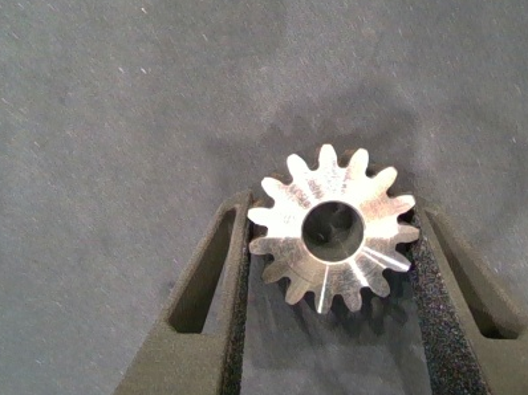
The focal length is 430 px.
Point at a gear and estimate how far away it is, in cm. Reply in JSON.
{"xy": [336, 232], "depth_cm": 12.1}
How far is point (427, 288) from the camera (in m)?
0.101
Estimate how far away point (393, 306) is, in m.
0.137
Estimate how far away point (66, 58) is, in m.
0.125
